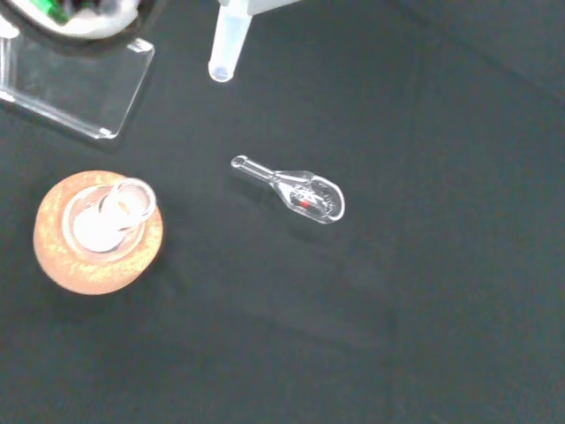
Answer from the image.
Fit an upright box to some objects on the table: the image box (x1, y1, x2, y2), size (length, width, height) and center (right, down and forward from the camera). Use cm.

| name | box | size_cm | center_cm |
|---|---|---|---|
| clear glass flask | [62, 178, 156, 262] | [4.9, 4.0, 8.7] | [-11.4, 0.6, 34.5] |
| clear glass flask | [231, 155, 345, 223] | [10.5, 3.2, 1.9] | [0.7, -2.1, 46.3] |

